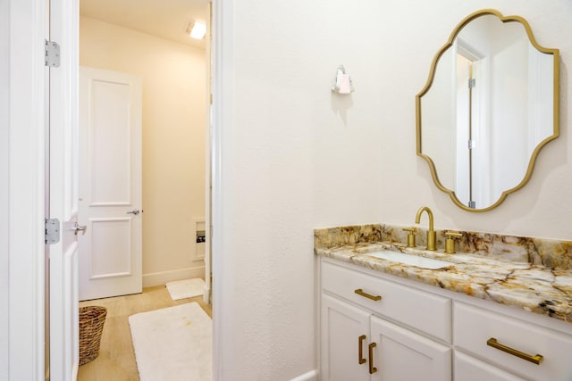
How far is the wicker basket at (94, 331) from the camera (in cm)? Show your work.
Edges: (92, 305), (92, 361)
Real size ≈ 36.6 cm
Apparent size = 361 − 305 = 56 px
Focal length ≈ 290 px
Depth = focal length × real size / apparent size = 290 × 36.6 / 56 = 189.5 cm
